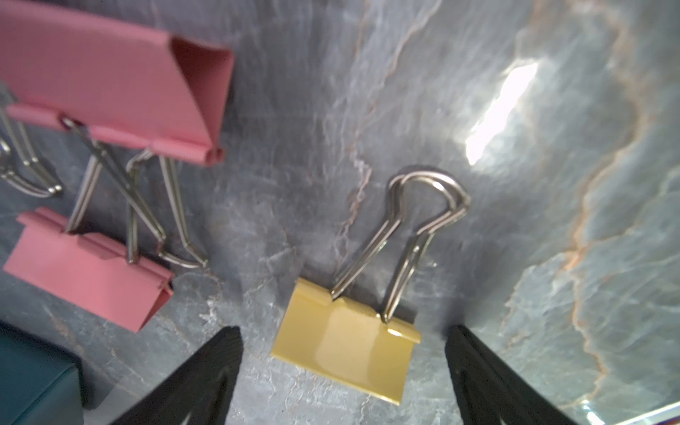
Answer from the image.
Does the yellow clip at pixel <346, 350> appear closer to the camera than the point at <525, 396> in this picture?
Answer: No.
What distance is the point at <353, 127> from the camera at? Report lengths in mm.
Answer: Approximately 62 mm.
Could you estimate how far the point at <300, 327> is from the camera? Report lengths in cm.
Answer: 8.8 cm or so.
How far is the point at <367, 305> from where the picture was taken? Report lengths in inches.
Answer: About 3.7 in from the camera.
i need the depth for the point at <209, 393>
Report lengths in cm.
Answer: Depth: 8.2 cm.
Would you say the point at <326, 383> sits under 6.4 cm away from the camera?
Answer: No.
